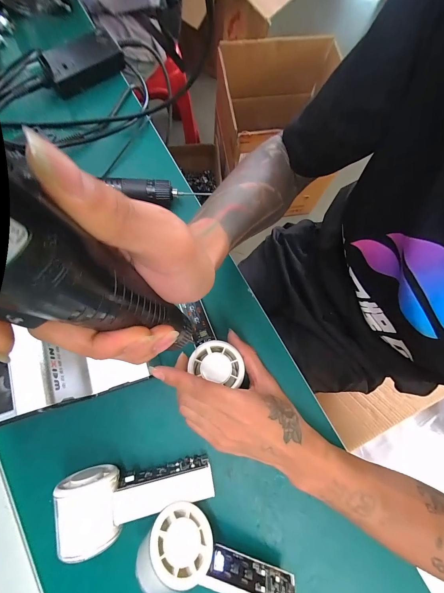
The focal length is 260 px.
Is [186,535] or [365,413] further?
[365,413]

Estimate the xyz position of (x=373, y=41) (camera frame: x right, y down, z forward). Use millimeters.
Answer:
(122, -205, 215)

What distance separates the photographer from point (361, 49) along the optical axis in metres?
0.226

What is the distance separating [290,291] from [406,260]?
0.205m

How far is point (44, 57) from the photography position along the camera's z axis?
0.387m

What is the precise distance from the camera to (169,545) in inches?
8.86

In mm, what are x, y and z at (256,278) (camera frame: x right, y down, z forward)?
(61, -31, 469)

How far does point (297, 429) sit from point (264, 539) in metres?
0.136

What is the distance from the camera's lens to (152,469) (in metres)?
0.278

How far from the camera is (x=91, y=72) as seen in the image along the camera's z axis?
404 millimetres

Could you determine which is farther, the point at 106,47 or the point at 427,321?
the point at 106,47

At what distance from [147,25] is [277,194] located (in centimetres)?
78.8

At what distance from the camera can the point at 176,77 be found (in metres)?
0.874

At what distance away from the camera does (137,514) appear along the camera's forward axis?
0.254m

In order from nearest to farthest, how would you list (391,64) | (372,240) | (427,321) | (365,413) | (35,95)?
(391,64) → (427,321) → (372,240) → (35,95) → (365,413)

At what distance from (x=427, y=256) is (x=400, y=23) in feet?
0.588

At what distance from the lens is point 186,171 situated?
108.7 centimetres

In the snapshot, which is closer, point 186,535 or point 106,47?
point 186,535

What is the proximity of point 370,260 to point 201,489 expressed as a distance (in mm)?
325

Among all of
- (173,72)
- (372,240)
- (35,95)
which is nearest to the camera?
(372,240)

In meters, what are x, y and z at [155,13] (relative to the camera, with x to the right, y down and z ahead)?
(-0.174, -0.744, 0.699)

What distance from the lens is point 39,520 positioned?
0.916 feet

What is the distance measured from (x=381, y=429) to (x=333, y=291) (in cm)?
41.3
